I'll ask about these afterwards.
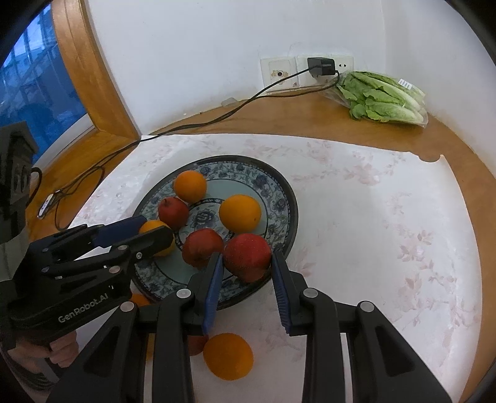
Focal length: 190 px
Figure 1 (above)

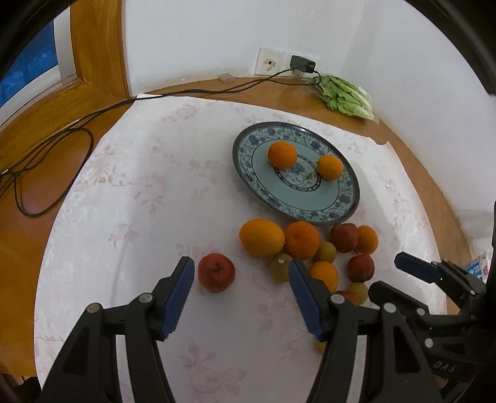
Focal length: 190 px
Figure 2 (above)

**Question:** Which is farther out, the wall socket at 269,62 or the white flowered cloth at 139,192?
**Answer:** The wall socket

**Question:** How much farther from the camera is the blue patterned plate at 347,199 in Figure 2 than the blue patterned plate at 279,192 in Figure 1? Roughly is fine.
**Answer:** 37 millimetres

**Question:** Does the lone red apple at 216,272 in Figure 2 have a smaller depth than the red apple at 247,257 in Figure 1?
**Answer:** No

